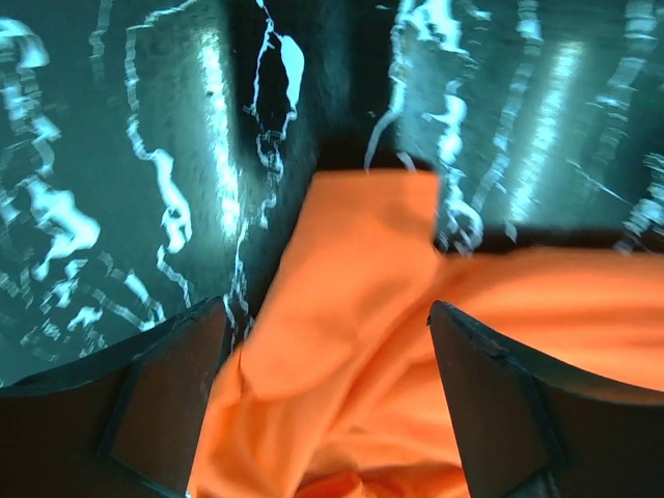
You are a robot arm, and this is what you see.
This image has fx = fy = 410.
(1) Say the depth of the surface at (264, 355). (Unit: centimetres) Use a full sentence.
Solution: From the lens, the surface at (264, 355) is about 20.2 cm away.
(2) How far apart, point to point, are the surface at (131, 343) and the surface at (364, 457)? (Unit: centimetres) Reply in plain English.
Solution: Straight-line distance, the surface at (131, 343) to the surface at (364, 457): 25.6 cm.
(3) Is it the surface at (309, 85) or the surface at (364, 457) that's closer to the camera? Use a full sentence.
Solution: From the camera's viewpoint, the closer of the surface at (309, 85) and the surface at (364, 457) is the surface at (309, 85).
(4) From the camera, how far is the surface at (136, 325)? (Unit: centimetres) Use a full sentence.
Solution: Seen from the camera, the surface at (136, 325) lies at a depth of 23.3 cm.
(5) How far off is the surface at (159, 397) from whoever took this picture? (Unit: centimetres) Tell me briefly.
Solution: The surface at (159, 397) sits 9.2 cm from the camera.
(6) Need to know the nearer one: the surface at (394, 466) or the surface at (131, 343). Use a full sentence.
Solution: Of the two, the surface at (394, 466) and the surface at (131, 343), the one nearest the camera is the surface at (131, 343).
